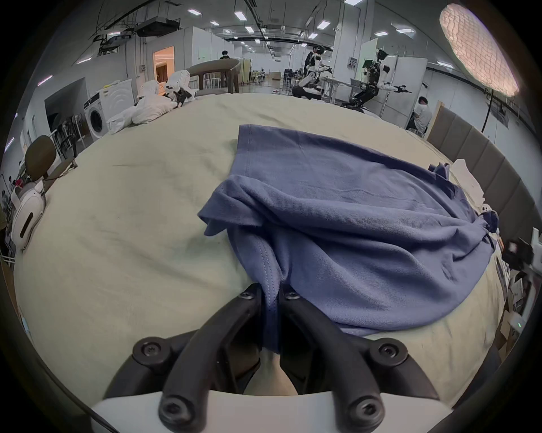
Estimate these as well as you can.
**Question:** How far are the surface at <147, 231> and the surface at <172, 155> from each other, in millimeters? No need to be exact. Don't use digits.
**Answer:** one hundred forty-four millimetres

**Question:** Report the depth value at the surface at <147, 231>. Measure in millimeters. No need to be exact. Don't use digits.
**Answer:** one hundred nineteen millimetres

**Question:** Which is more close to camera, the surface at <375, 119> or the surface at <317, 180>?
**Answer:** the surface at <317, 180>

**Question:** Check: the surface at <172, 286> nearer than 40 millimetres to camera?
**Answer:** no

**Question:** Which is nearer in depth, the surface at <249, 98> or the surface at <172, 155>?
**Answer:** the surface at <172, 155>

